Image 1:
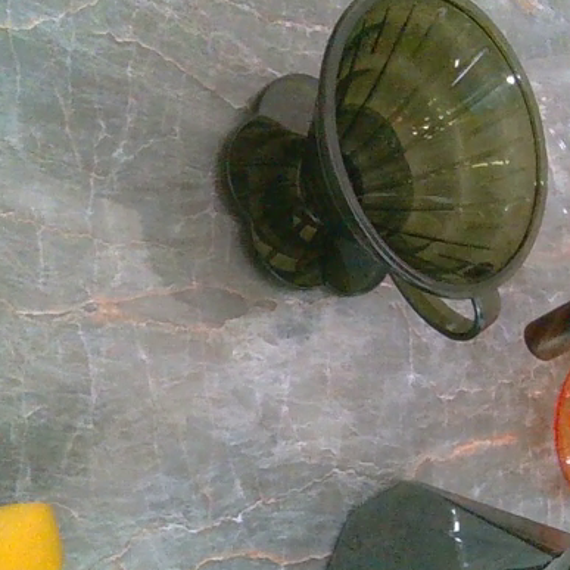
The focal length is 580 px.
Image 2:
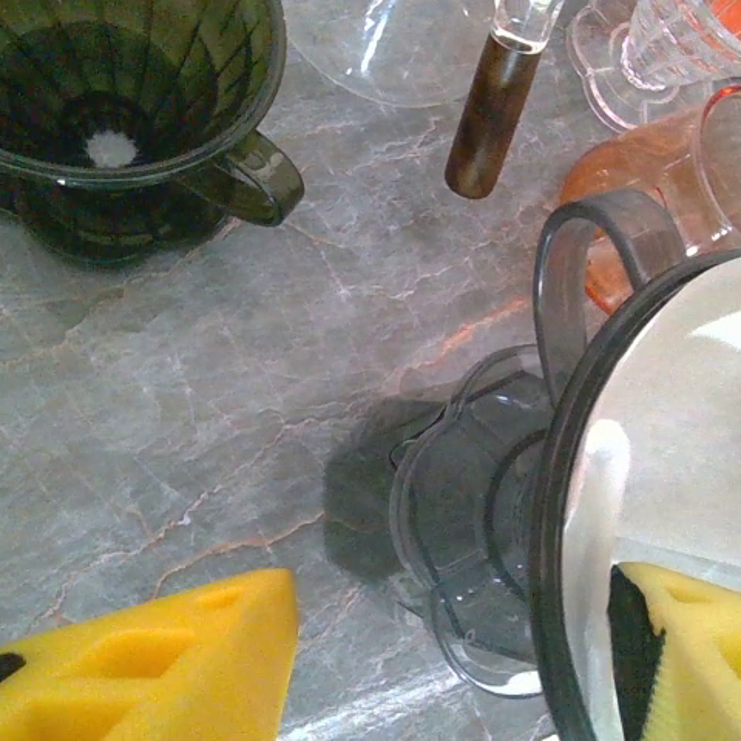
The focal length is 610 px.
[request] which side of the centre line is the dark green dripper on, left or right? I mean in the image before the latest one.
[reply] right
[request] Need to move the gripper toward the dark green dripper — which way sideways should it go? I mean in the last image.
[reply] left
